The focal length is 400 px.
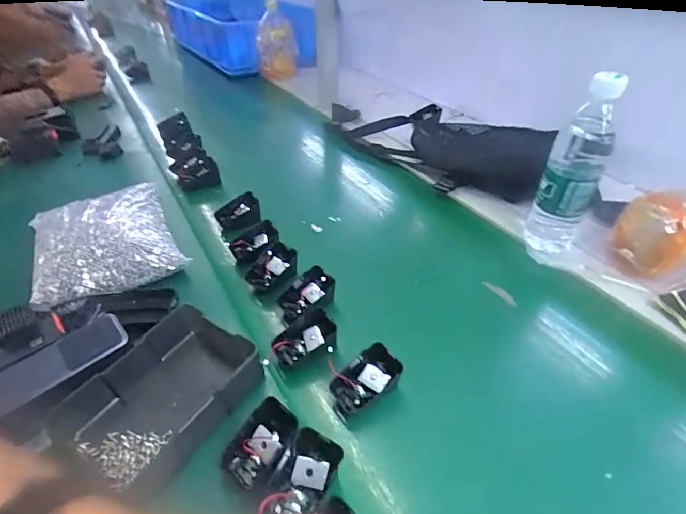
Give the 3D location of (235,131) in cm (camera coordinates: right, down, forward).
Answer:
(-28.2, -32.9, 104.9)

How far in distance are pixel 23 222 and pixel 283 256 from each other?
0.618 m

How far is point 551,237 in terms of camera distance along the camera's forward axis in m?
0.567

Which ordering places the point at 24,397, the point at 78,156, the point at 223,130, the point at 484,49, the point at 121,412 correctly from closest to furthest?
the point at 24,397, the point at 121,412, the point at 484,49, the point at 78,156, the point at 223,130

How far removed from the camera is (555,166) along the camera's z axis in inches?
19.68

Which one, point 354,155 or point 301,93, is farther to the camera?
point 301,93

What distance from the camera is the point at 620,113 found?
62.0cm

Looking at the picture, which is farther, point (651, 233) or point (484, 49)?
point (484, 49)

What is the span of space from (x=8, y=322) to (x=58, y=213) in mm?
224

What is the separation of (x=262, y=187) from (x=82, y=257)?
73.9 cm

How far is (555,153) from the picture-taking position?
1.633ft

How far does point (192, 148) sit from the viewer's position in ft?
2.548

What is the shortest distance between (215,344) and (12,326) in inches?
8.27

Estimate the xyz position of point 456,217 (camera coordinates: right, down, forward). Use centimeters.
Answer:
(18.1, -6.4, 63.6)

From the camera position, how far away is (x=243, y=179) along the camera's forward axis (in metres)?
1.263

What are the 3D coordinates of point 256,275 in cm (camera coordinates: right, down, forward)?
(-11.2, 2.4, 51.8)

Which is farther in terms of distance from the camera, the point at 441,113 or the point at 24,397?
the point at 441,113

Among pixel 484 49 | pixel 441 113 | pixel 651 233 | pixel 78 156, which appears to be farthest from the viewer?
pixel 441 113

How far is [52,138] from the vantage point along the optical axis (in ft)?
2.658

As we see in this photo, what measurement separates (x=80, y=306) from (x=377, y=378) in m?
0.359

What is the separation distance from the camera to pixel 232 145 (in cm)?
111.3

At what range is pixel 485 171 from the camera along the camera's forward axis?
691 mm

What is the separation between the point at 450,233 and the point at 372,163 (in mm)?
245
